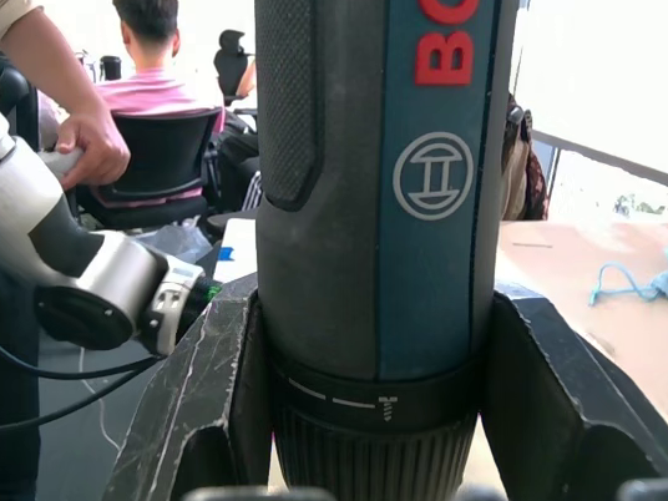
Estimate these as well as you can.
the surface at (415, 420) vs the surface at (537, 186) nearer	the surface at (415, 420)
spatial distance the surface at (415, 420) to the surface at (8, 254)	31.5 centimeters
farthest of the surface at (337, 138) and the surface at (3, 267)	the surface at (3, 267)
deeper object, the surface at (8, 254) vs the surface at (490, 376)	the surface at (8, 254)
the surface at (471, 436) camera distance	8.9 centimeters
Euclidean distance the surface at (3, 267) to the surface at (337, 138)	33.2 centimeters
